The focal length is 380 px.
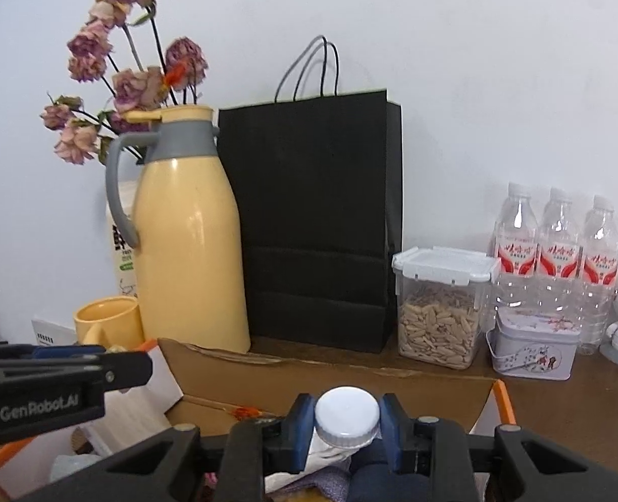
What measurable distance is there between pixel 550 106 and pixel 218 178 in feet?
1.502

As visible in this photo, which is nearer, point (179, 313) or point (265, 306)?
point (179, 313)

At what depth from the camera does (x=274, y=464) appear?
0.085 metres

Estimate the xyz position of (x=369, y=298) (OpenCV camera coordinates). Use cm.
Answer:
(7.5, 5.9, 46.3)

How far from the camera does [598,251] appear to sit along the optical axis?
393mm

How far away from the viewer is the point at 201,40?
61.9 centimetres

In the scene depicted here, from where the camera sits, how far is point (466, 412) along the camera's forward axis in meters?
0.271

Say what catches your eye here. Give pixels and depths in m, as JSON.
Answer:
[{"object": "dark blue cloth", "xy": [377, 480], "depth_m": 0.166}, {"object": "white-capped bottle", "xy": [347, 417], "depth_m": 0.132}]

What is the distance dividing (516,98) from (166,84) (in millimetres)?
455

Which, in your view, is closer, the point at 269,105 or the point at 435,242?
the point at 269,105

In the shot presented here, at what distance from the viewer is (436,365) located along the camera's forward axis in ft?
1.397

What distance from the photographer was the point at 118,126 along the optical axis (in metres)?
0.459

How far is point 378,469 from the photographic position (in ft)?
0.586

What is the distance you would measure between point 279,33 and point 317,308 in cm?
46.0

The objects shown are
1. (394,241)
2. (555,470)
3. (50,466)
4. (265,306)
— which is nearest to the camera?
(555,470)

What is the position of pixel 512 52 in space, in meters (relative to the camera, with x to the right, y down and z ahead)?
(0.279, -0.304, 0.433)

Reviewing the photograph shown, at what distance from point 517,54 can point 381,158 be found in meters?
0.281

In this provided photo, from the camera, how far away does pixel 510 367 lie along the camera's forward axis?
38.4 centimetres
